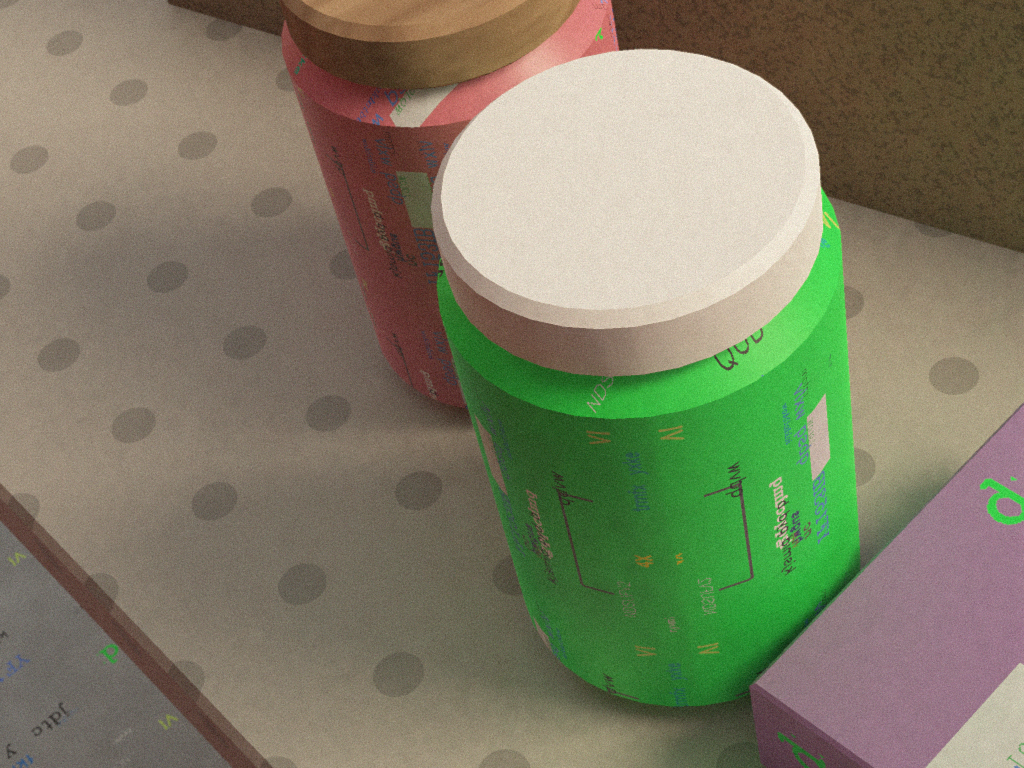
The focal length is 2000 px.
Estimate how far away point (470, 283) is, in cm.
30.4
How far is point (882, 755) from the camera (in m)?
0.333
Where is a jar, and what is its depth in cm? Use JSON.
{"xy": [654, 365], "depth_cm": 30.0}
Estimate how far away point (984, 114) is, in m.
0.410
